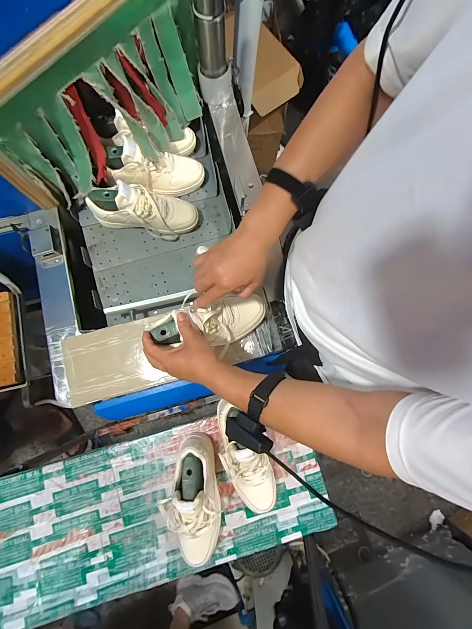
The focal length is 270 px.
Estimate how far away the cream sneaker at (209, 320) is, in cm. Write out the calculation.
Edges: (151, 337), (266, 313)
Real size across the line of sight: about 24.4 cm
Size in the image = sqrt((266 - 151)^2 + (337 - 313)^2) = 117 px
Depth = focal length * real size / size in the image = 270 * 24.4 / 117 = 56.3 cm
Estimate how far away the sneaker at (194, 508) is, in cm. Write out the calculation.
Edges: (184, 439), (200, 567)
Real size across the line of sight: about 28.0 cm
Size in the image = sqrt((200 - 184)^2 + (567 - 439)^2) = 129 px
Depth = focal length * real size / size in the image = 270 * 28.0 / 129 = 58.6 cm
